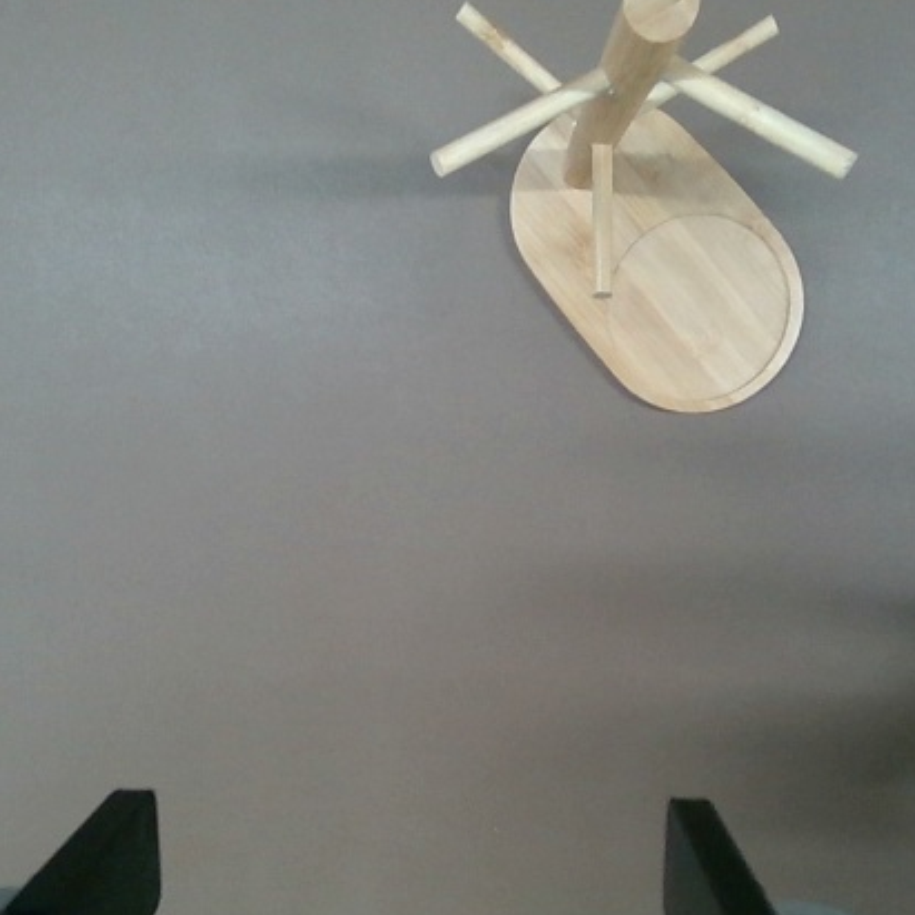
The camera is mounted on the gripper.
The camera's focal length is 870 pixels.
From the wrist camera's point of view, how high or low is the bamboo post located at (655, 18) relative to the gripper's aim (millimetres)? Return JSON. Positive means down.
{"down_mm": -215}
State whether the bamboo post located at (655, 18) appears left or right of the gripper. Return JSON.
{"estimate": "right"}
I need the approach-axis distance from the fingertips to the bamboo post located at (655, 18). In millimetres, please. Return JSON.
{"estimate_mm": 136}
